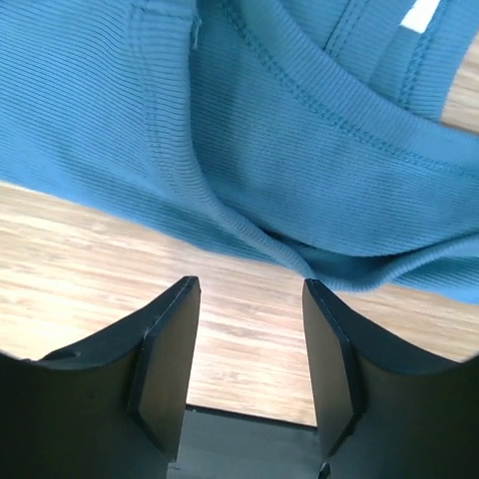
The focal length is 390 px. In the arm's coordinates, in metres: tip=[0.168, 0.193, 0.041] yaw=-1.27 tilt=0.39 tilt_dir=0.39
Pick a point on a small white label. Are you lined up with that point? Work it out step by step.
Small white label: pixel (417, 20)
Going straight down, the gripper lands at: (252, 250)
Offset right in the picture ≈ 0.057 m
Offset up in the picture ≈ 0.090 m
Picture right, in the arm's axes = (cos(yaw), sin(yaw)) = (cos(-1.27), sin(-1.27)) = (0.296, -0.955)
Picture up, in the arm's axes = (-sin(yaw), cos(yaw)) = (0.955, 0.296)
Move = offset right × picture right + offset up × picture up = 0.057 × (0.296, -0.955) + 0.090 × (0.955, 0.296) = (0.103, -0.028) m
Target = tip + move = (0.168, 0.193) + (0.103, -0.028) = (0.271, 0.165) m
Length of the move = √(0.103² + (-0.028)²) = 0.107 m
Lined up (within 0.02 m)? 0.107 ≥ 0.02, so no
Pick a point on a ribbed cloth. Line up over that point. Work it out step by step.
Ribbed cloth: pixel (270, 142)
Going straight down, the gripper lands at: (252, 250)
Offset right in the picture ≈ 0.008 m
Offset up in the picture ≈ 0.049 m
Picture right, in the arm's axes = (cos(yaw), sin(yaw)) = (cos(-1.27), sin(-1.27)) = (0.296, -0.955)
Picture up, in the arm's axes = (-sin(yaw), cos(yaw)) = (0.955, 0.296)
Move = offset right × picture right + offset up × picture up = 0.008 × (0.296, -0.955) + 0.049 × (0.955, 0.296) = (0.049, 0.007) m
Target = tip + move = (0.168, 0.193) + (0.049, 0.007) = (0.217, 0.200) m
Length of the move = √(0.049² + 0.007²) = 0.049 m
Lined up before moving (within 0.02 m)? 0.049 ≥ 0.02, so no
